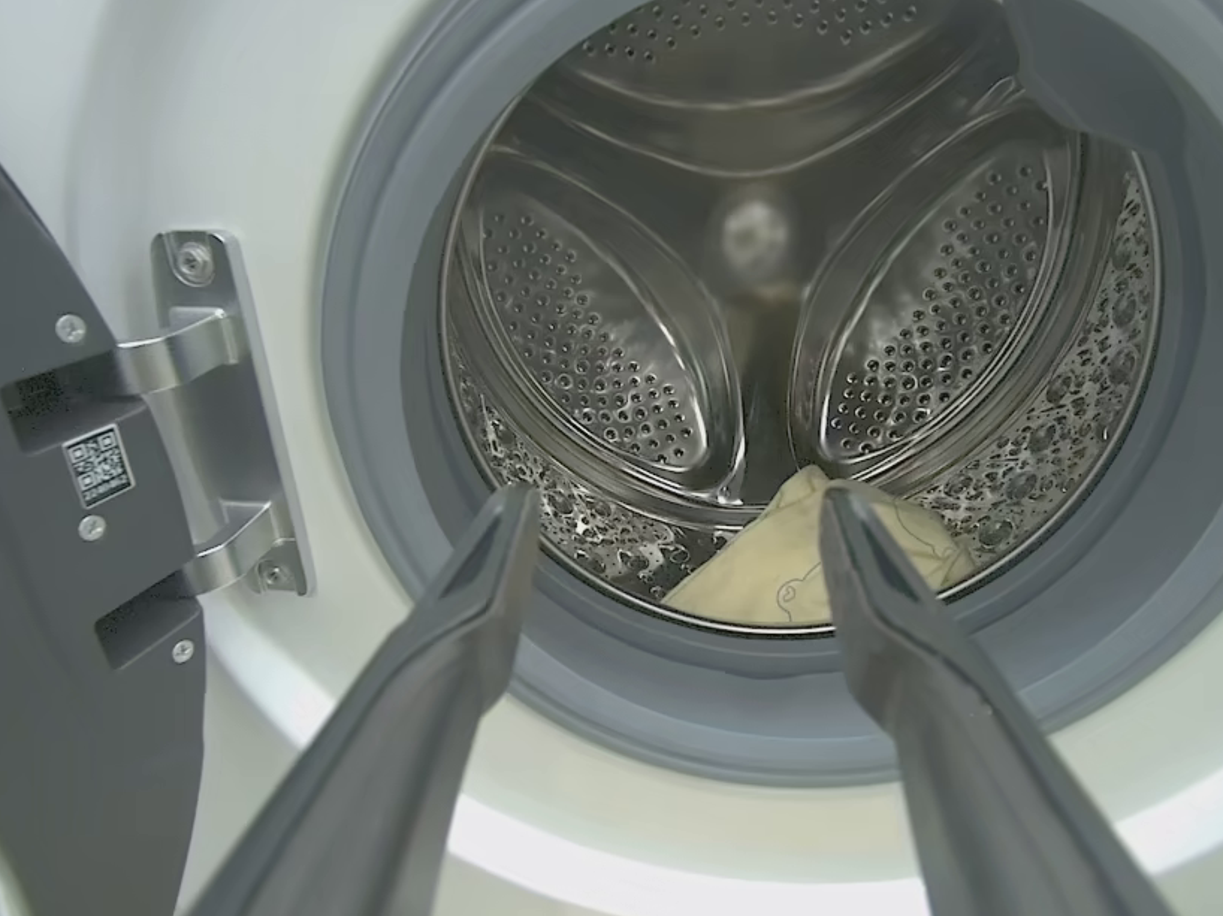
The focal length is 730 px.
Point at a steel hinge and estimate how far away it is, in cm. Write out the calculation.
Pixel: (189, 368)
Edges: (162, 233), (237, 582)
Apparent size = sqrt((237 - 162)^2 + (582 - 233)^2) = 357 px
True size ≈ 11.7 cm
Distance from the camera = focal length * true size / apparent size = 730 * 11.7 / 357 = 23.9 cm
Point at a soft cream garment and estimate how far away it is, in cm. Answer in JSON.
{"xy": [760, 580], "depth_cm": 42.7}
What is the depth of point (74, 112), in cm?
20.2
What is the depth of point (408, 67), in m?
0.20
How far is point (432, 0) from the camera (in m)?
0.19
